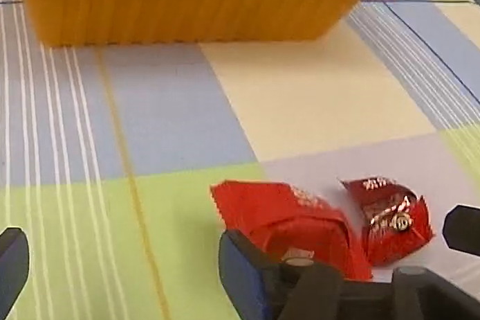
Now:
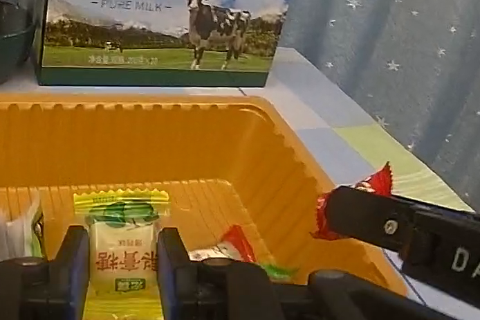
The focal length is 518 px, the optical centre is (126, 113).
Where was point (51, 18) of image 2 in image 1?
out of view
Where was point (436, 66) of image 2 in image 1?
out of view
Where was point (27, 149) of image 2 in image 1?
out of view
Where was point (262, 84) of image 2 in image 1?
out of view
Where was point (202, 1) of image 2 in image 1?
out of view
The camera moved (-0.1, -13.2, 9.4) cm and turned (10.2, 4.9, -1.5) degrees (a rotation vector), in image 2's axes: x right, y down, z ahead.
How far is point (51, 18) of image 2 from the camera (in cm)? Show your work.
In image 1: out of view, so can't triangulate
Depth by eye ≈ 49.8 cm
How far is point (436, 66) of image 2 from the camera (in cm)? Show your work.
In image 1: out of view, so can't triangulate
Depth by eye ≈ 80.5 cm
